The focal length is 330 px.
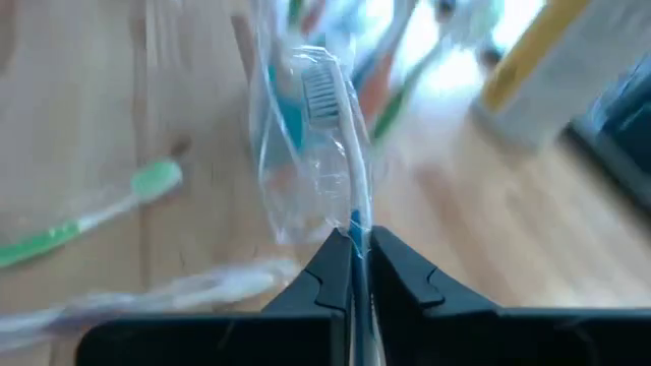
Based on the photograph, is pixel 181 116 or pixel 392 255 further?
pixel 181 116

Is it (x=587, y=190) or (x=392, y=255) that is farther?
(x=587, y=190)

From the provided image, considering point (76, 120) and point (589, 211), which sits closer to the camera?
point (76, 120)

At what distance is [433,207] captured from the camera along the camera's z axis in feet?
0.938

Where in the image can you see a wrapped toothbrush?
(324, 133)

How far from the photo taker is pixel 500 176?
343mm

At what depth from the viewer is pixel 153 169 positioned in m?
0.207

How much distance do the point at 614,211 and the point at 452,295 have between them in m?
0.427

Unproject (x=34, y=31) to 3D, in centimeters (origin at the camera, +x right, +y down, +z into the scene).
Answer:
(-24.5, -12.3, 26.9)

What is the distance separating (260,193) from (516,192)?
0.257 meters

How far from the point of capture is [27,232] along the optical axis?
17.8cm

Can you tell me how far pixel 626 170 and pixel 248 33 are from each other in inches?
19.15

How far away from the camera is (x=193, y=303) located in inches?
7.18

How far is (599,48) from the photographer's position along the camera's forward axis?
0.298 m

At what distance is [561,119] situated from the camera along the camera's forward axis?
0.356 metres

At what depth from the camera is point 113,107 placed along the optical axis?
248 mm

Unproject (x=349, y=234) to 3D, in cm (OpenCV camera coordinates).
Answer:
(0.5, 1.6, 9.9)

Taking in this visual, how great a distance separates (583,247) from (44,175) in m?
0.439
